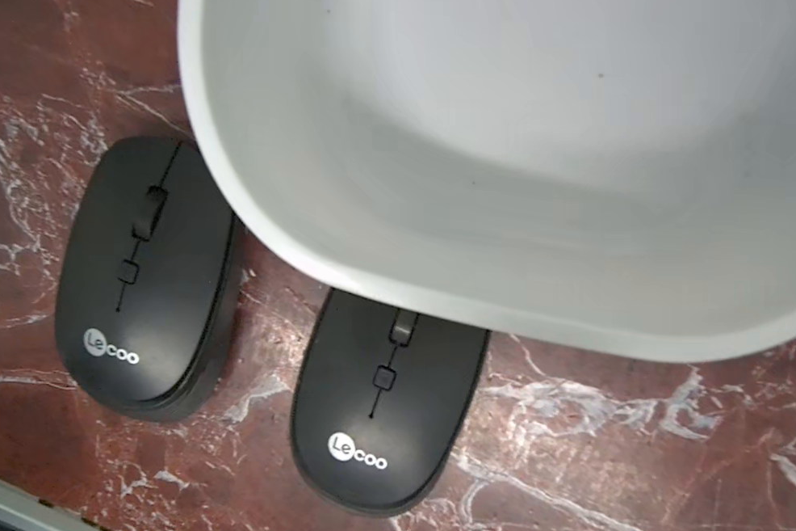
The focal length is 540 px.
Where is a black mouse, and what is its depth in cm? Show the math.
Position in the image: (152, 272)
Edges: (63, 262), (237, 293)
Size in pixels = sqrt((237 - 63)^2 + (293 - 262)^2) = 177 px
Physical size: about 6.0 cm
Distance from the camera = focal length * physical size / size in pixels = 540 * 6.0 / 177 = 18.3 cm
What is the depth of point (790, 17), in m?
0.154
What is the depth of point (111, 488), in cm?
23.8
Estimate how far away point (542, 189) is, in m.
0.177
